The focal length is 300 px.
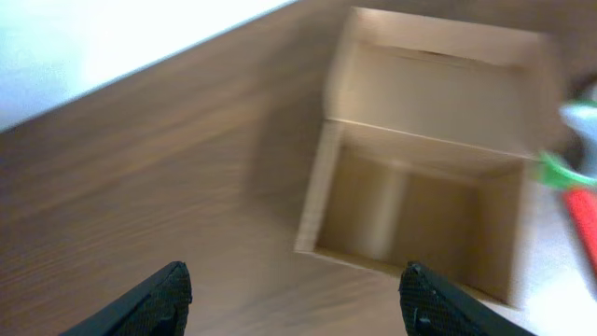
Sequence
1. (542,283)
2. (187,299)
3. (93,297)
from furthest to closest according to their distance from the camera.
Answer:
(93,297), (542,283), (187,299)

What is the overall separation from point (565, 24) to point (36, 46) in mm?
667

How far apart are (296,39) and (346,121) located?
19.6 cm

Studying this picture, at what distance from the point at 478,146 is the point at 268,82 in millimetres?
278

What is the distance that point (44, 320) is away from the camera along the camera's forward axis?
0.42m

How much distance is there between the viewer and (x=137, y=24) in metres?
0.39

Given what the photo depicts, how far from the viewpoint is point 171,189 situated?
1.398 ft

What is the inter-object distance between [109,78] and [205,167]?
0.707ft

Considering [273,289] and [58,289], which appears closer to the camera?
[273,289]

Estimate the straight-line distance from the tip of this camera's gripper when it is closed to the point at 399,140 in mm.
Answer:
257

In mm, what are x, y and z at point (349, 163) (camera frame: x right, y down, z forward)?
(65, -7, 397)

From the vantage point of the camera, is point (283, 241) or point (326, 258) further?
point (283, 241)

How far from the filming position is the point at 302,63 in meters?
0.43

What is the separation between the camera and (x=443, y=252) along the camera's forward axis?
0.36 metres

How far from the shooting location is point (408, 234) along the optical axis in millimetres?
373

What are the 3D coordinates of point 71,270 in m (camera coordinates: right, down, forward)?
(-0.326, 0.144, 0.428)

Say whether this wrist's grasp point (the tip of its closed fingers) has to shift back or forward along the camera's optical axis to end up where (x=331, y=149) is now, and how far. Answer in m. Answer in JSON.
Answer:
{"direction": "forward", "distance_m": 0.251}

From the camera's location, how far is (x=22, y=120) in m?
0.48

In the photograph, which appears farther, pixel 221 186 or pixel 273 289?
pixel 221 186

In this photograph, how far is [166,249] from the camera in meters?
0.41

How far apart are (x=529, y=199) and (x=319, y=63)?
296 mm

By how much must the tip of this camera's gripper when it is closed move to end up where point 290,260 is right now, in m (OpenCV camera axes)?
(-0.011, 0.084, 0.293)

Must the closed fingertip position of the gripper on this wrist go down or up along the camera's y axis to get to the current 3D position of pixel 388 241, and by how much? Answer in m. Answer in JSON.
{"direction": "down", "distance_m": 0.056}

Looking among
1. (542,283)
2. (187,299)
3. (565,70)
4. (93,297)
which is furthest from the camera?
(93,297)

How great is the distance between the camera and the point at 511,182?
1.023 ft

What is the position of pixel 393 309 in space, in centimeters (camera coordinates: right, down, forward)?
(11.2, 16.9, 36.2)

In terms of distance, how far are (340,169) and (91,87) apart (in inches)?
15.86
